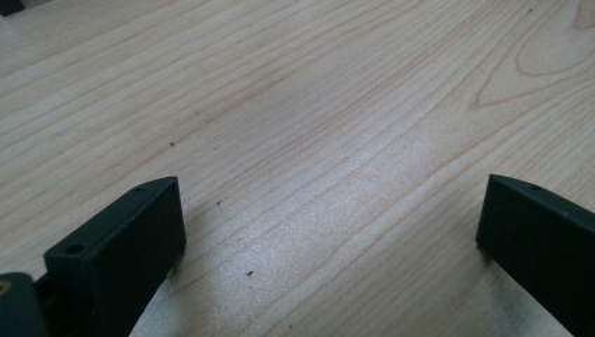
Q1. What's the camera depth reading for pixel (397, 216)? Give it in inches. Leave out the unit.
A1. 3.8

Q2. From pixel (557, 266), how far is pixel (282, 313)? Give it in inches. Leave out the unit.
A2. 2.6

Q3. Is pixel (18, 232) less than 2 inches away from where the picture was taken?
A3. No.

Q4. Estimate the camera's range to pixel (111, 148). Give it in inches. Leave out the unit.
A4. 4.2

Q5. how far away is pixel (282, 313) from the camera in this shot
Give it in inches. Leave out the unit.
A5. 3.3

